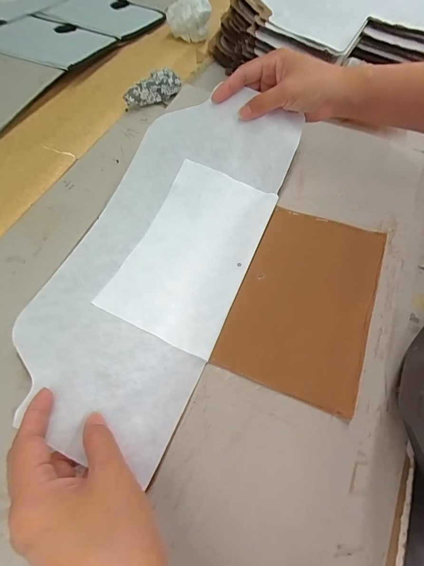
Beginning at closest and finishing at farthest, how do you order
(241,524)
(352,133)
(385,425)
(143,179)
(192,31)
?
1. (241,524)
2. (385,425)
3. (143,179)
4. (352,133)
5. (192,31)

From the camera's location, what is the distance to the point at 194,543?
0.22 m

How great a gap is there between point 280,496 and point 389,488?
84mm

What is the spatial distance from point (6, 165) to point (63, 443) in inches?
13.94

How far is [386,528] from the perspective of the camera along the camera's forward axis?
217mm

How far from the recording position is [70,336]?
0.860 ft

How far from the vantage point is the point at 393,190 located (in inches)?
14.67

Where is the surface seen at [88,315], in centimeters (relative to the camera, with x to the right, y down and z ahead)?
(-11.5, 3.0, 27.9)

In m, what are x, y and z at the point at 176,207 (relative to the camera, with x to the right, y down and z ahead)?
(-0.041, -0.088, 0.350)

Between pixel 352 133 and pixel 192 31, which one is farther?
pixel 192 31

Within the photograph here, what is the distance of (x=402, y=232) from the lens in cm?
34.1

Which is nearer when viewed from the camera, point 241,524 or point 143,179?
point 241,524

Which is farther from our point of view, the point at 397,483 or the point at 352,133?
the point at 352,133

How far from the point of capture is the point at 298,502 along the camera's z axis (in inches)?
8.89

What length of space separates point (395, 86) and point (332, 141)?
10.7 cm

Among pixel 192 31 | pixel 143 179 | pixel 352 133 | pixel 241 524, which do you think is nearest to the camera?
pixel 241 524

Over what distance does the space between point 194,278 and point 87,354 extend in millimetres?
123

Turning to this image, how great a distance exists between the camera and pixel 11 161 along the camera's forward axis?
393 mm

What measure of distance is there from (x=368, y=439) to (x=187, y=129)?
1.193 ft

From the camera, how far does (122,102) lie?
0.45 meters

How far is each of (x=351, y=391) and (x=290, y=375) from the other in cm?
5.2

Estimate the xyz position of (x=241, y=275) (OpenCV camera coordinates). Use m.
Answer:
(0.030, -0.008, 0.307)

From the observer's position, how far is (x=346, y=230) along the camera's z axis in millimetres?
342
